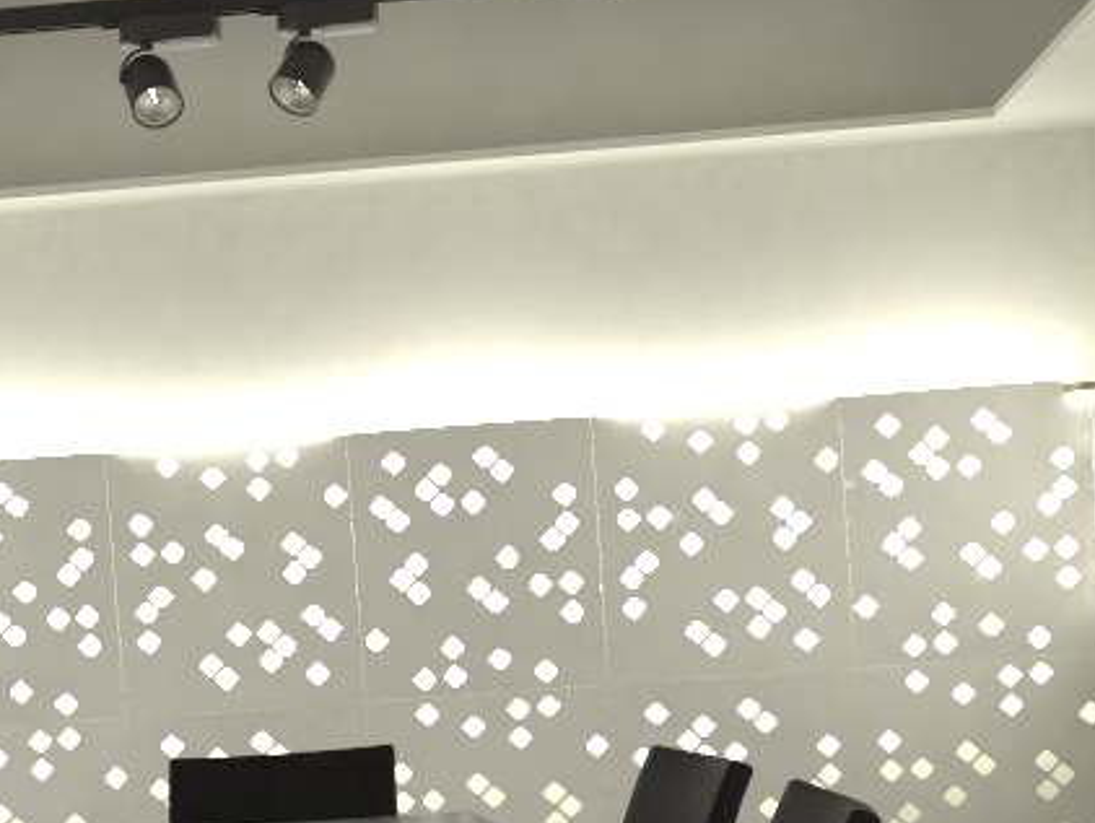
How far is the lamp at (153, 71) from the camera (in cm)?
405.9
